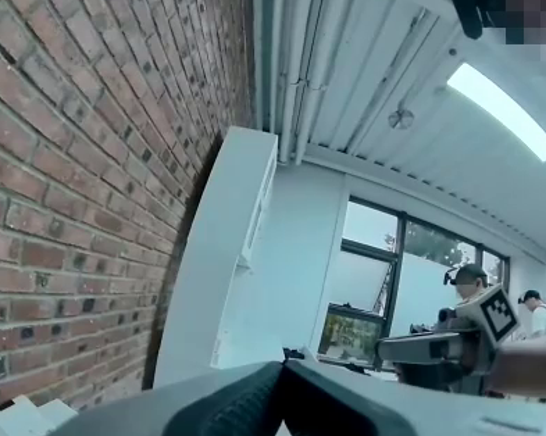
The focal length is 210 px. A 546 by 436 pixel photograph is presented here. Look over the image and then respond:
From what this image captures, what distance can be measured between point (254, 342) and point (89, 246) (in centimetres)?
115.5

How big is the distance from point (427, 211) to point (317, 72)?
2.430m

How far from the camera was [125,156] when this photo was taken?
1.726 ft

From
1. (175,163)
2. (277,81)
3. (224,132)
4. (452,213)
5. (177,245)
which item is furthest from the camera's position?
(452,213)

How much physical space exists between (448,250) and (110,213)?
3732 millimetres

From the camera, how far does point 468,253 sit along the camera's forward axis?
2.574m

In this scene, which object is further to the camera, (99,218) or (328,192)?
(328,192)

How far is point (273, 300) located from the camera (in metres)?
1.977

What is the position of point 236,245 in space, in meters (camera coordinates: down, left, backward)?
(0.115, 0.157, -0.898)

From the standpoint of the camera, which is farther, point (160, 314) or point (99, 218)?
point (160, 314)

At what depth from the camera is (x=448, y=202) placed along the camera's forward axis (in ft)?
7.926

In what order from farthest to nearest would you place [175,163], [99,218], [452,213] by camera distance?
[452,213] → [175,163] → [99,218]

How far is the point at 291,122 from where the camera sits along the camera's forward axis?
1.793m

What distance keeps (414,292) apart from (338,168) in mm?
1912

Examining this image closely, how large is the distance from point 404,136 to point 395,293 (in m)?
1.869

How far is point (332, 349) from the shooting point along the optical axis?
7.091ft

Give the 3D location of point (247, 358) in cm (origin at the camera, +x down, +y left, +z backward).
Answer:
(71.0, 13.7, -90.7)

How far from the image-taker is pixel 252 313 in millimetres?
1919

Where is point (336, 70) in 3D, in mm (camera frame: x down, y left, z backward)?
(-1250, -503, -1585)

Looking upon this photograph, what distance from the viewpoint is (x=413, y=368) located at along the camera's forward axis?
19.4 centimetres

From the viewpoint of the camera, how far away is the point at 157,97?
1.923ft

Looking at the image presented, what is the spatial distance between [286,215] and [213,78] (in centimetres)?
159.4

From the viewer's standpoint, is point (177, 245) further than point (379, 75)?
No
